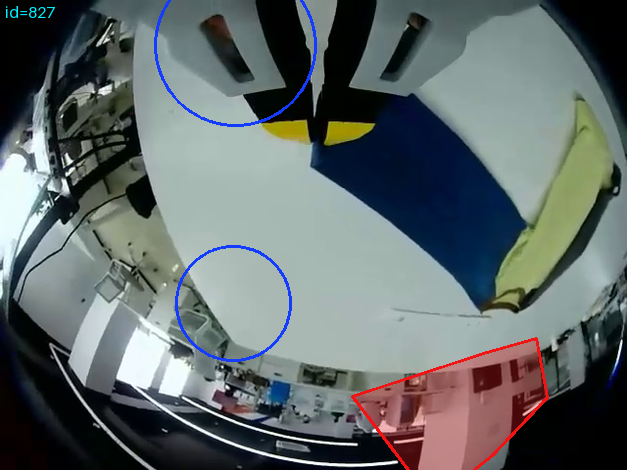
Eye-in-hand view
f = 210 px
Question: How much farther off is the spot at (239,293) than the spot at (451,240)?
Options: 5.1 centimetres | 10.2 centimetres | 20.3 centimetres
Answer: 20.3 centimetres

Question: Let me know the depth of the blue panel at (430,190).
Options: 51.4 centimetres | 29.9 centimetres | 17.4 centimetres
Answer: 17.4 centimetres

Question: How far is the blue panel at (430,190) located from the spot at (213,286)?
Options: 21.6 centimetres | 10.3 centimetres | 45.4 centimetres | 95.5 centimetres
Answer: 45.4 centimetres

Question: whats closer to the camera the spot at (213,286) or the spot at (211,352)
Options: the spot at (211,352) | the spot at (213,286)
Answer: the spot at (213,286)

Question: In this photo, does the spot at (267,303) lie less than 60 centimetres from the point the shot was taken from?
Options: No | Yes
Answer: Yes

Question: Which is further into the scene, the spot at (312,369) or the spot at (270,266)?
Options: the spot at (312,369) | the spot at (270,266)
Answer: the spot at (312,369)

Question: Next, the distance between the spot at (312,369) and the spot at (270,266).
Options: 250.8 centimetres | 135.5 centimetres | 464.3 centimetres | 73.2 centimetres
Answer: 464.3 centimetres

